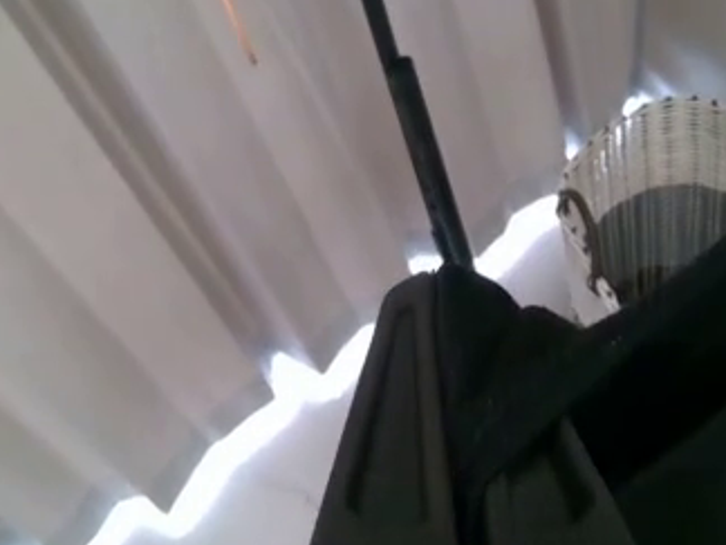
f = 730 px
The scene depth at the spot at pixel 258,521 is 1.29 m.
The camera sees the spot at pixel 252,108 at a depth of 1.16 m.
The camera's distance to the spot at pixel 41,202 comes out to 1.03 m.
